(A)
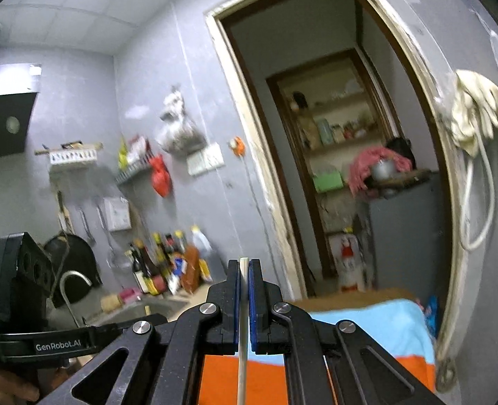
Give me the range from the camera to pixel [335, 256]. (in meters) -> 1.88 m
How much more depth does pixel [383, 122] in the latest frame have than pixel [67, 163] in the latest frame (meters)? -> 0.83 m
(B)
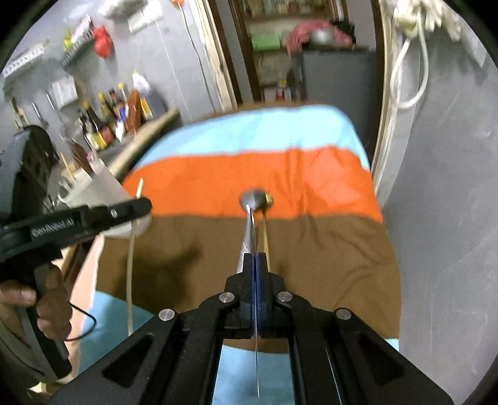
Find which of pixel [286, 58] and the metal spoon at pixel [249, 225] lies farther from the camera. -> pixel [286, 58]
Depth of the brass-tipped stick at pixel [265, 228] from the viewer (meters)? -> 0.24 m
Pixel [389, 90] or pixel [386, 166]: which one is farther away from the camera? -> pixel [386, 166]
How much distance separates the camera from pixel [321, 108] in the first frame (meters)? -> 1.82 m
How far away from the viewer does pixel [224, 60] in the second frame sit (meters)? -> 0.61 m
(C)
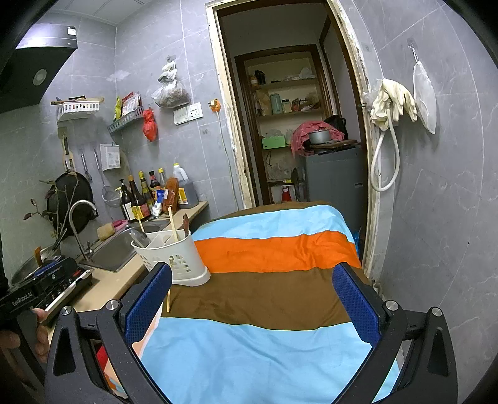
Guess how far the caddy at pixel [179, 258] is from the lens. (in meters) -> 0.40 m
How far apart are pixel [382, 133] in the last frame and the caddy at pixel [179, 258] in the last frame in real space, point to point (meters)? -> 0.95 m
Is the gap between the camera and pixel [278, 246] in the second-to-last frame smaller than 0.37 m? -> yes
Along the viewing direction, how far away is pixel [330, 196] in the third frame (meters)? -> 1.31 m
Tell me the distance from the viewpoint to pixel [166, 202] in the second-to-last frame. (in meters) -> 0.32 m
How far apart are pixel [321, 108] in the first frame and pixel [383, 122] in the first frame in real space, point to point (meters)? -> 0.61 m
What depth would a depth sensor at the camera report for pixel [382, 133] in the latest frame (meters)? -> 0.68 m
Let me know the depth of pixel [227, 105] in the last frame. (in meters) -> 0.87 m
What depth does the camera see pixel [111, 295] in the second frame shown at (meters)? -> 0.22 m
